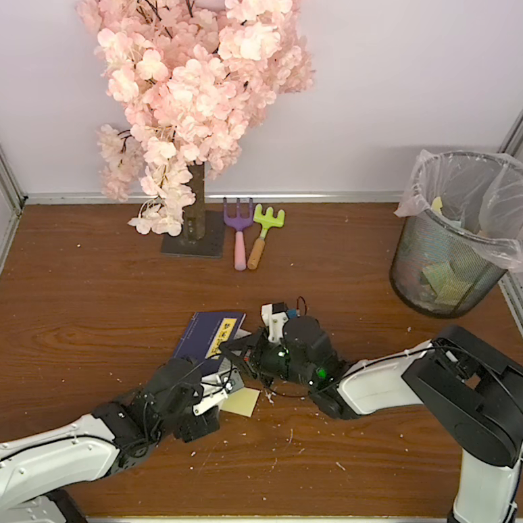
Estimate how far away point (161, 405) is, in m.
0.650
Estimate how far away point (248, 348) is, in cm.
81.6
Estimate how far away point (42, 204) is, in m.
1.272
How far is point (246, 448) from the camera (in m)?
0.854
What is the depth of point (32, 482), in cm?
50.0
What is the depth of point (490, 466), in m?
0.509
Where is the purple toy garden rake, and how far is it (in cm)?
(238, 222), 118.7 cm
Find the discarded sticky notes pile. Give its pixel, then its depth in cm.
(450, 289), 91.7 cm
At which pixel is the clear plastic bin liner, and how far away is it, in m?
(496, 205), 0.949 m
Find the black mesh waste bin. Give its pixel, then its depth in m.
(436, 269), 0.941 m
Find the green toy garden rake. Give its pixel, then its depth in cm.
(265, 221), 118.7 cm
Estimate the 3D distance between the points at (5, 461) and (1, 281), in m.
0.675
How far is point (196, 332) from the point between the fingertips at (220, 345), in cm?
9.0
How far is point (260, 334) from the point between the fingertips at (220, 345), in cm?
10.7
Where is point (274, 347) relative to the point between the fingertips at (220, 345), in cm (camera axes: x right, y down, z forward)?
9.1, -1.3, -7.9
